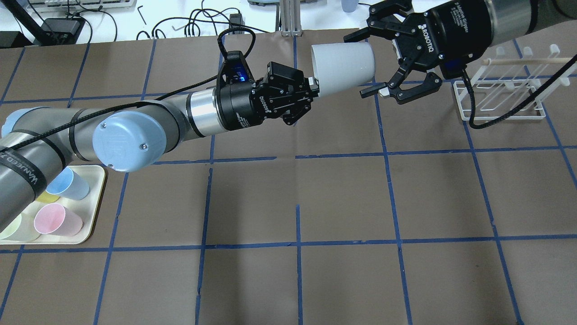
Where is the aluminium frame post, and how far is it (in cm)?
(290, 10), 97.3 cm
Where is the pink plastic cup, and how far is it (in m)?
(51, 218), 0.805 m
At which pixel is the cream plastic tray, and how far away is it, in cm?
(87, 208), 85.1 cm
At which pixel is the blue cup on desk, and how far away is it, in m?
(348, 6), 1.180 m
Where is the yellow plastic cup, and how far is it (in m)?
(44, 196), 0.829 m
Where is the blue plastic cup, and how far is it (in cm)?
(70, 185), 80.6 cm
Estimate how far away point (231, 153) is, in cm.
90.2
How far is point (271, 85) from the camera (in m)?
0.48
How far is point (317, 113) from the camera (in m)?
0.94
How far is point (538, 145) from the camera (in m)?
0.86
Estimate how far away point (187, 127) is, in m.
0.51
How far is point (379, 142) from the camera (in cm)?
89.1
